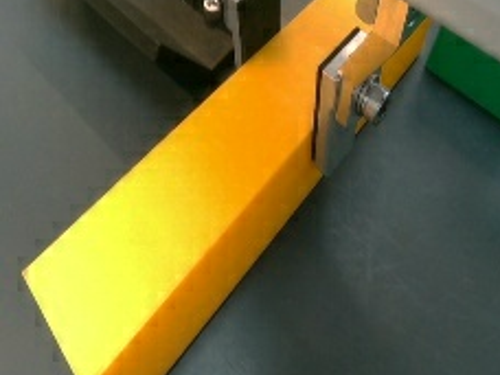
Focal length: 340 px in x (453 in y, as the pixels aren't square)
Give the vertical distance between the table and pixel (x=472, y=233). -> Roughly 0 mm.
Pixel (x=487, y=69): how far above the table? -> Roughly 17 mm.
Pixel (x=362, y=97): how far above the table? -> Roughly 60 mm.
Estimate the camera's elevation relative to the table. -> Roughly 139 mm.
